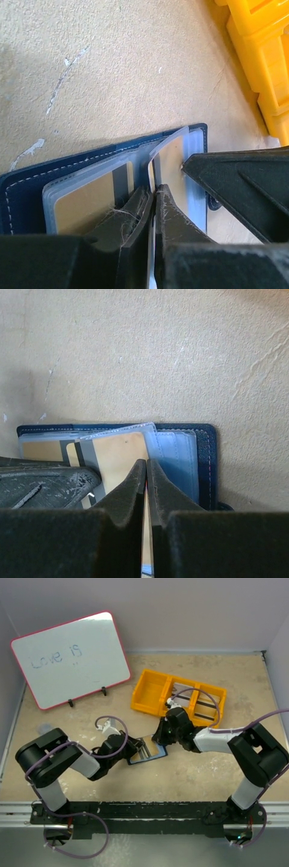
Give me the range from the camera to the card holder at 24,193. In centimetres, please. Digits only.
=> 9.8
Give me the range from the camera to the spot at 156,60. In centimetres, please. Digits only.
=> 15.4
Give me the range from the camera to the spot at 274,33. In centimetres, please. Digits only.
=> 18.2
